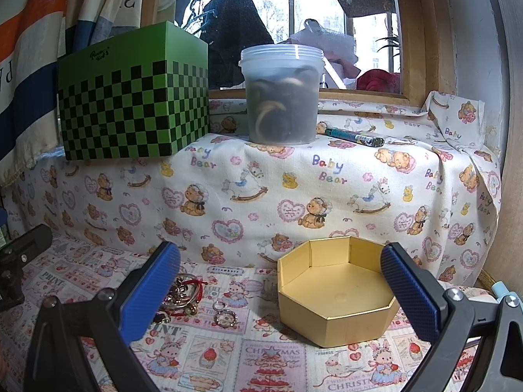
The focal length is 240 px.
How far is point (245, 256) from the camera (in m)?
0.27
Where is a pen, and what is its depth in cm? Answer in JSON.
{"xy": [355, 137], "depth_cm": 25.7}
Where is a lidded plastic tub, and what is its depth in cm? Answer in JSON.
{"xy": [282, 94], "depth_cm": 22.9}
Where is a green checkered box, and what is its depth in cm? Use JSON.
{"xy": [134, 107], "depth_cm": 19.4}
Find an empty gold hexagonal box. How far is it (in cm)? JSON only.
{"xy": [335, 295], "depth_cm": 21.4}
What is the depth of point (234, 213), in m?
0.25
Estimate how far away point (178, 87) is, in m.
0.21
